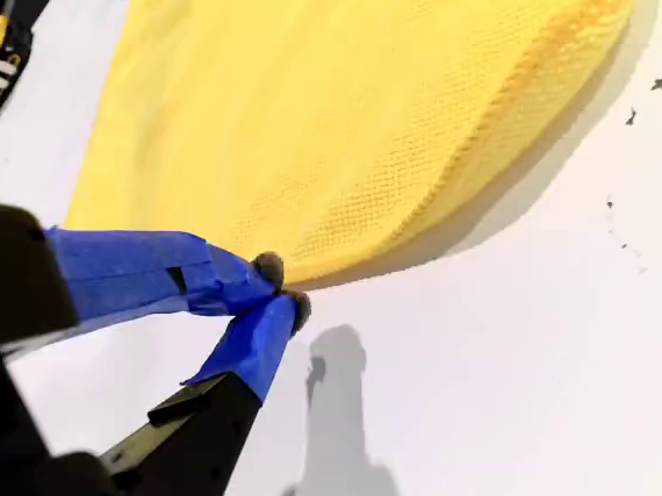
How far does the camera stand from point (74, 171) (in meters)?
0.386

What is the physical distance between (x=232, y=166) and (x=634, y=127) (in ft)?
0.501

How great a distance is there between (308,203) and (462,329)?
7.3cm

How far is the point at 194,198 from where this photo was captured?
9.36 inches

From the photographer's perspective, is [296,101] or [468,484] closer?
[468,484]

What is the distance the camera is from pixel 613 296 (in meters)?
0.110

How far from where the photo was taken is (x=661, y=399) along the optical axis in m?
0.099

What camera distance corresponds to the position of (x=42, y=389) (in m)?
0.271

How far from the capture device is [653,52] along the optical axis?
0.119m

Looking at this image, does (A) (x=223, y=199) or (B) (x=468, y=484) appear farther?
(A) (x=223, y=199)

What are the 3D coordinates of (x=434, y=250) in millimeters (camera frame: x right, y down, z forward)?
(28, 1, 142)

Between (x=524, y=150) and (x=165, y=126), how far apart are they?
20.7 centimetres

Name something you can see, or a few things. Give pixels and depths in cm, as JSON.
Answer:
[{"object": "towel", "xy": [364, 109], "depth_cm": 17.7}]

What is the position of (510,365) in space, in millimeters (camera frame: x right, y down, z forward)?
(41, 27, 120)

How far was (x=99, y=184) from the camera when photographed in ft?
1.055

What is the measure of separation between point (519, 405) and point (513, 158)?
0.062 m

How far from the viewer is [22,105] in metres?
0.560

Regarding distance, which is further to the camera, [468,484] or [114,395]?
[114,395]
